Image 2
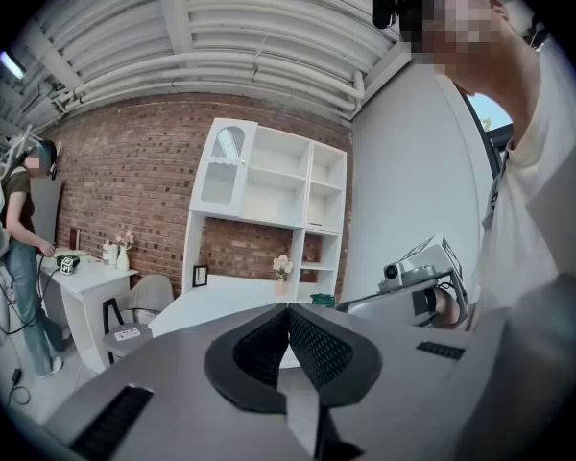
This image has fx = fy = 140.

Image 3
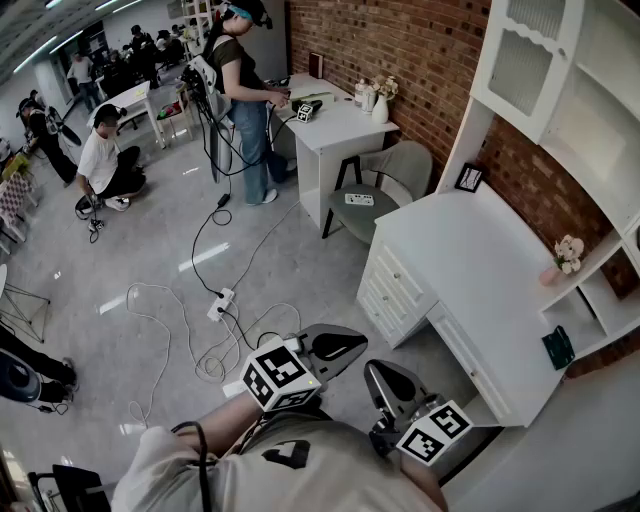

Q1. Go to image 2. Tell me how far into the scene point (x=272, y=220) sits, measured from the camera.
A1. 90.0 centimeters

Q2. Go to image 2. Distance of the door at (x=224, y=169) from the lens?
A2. 80.6 centimeters

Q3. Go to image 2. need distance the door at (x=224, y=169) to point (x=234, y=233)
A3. 50.4 centimeters

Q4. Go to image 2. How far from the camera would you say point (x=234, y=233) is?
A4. 111.4 centimeters

